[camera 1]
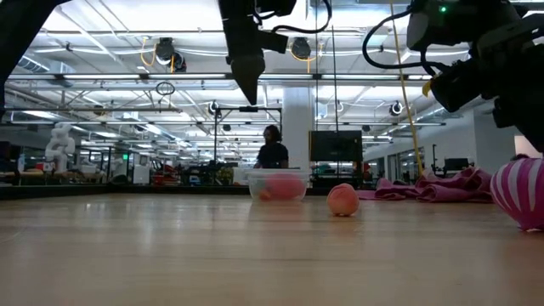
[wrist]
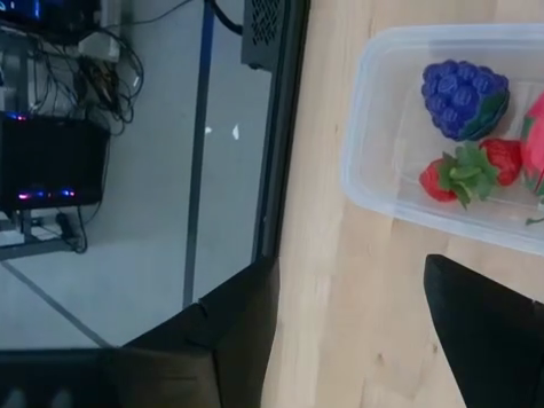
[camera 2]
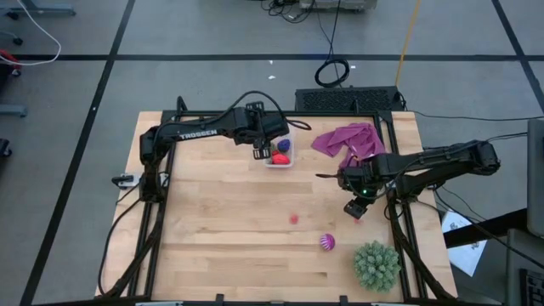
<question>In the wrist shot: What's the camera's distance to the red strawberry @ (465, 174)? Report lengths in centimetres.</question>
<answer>about 23.9 centimetres</answer>
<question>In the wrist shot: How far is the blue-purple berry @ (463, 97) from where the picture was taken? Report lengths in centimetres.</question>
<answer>about 22.3 centimetres</answer>
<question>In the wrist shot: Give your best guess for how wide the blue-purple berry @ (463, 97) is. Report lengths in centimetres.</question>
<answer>about 4.9 centimetres</answer>
